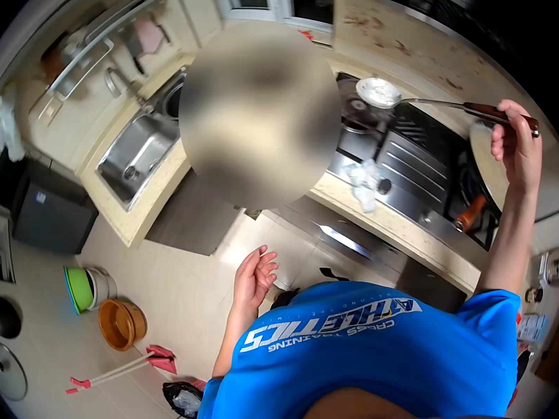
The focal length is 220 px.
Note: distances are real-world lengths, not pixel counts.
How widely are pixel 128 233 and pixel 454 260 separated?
102.2 centimetres

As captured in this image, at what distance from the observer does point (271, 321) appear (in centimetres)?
26.2

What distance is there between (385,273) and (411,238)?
85.8 cm

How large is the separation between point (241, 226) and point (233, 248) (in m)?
0.148

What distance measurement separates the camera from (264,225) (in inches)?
56.57

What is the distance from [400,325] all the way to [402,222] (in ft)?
1.274

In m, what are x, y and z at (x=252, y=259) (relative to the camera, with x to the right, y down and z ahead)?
(-0.052, 0.097, 0.408)

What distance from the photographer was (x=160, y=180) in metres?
0.612

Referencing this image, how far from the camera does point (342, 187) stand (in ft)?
1.806

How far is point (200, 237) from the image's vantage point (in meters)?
1.049

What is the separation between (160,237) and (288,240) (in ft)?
2.796

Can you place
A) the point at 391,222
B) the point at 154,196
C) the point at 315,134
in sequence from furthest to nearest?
the point at 315,134 > the point at 154,196 > the point at 391,222

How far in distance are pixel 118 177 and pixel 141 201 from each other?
0.363m

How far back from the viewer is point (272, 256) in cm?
44.0

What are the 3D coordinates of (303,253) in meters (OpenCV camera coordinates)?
(0.147, 0.265, 1.280)

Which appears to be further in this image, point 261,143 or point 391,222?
point 261,143

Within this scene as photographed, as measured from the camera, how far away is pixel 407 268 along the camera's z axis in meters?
1.105

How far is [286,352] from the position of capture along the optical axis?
0.682ft

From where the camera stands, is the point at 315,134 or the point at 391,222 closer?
the point at 391,222

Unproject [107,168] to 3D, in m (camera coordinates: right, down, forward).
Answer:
(-0.790, -0.197, 0.746)

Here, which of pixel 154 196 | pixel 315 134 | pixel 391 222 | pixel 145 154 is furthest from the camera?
pixel 145 154

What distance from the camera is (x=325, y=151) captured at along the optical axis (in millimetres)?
716

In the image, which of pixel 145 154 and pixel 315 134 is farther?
pixel 145 154
